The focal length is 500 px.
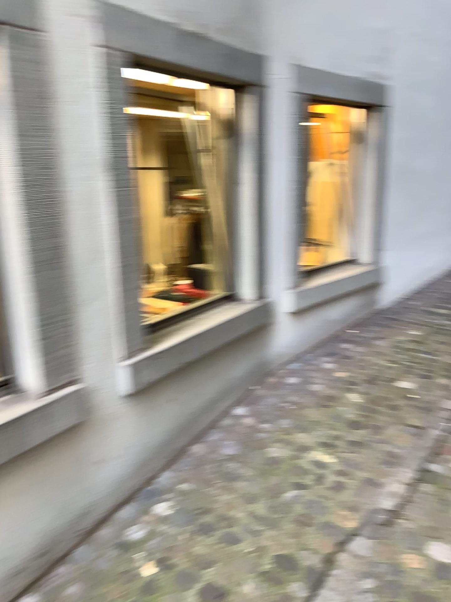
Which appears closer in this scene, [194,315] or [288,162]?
[194,315]

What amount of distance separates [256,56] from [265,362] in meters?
1.79

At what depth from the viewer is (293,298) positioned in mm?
3369

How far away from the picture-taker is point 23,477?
172 cm

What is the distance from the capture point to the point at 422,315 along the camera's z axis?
3898mm

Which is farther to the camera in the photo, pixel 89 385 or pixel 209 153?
pixel 209 153

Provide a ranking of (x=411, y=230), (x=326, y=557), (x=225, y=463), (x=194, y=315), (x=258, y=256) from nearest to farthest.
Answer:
(x=326, y=557), (x=225, y=463), (x=194, y=315), (x=258, y=256), (x=411, y=230)

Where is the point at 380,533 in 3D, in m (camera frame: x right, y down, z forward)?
(0.57, 0.88, 1.85)

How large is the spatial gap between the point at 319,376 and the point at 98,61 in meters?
2.08

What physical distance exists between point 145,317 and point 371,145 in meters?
2.42

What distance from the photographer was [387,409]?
8.64ft

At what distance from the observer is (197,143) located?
110 inches

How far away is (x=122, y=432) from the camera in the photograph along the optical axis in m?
2.14

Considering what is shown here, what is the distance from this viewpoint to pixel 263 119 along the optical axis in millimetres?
2861

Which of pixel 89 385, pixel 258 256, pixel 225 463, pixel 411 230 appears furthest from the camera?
pixel 411 230

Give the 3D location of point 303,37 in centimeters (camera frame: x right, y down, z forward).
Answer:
(48, -156, 306)

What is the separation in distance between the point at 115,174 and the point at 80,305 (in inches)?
20.6

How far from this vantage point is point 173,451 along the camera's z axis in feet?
7.91

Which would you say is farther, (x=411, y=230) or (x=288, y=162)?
(x=411, y=230)

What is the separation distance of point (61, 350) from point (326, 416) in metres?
1.44

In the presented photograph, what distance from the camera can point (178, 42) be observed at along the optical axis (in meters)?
2.18

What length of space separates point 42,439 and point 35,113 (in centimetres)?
110

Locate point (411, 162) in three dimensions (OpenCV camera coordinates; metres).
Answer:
(1.66, -1.17, 4.47)
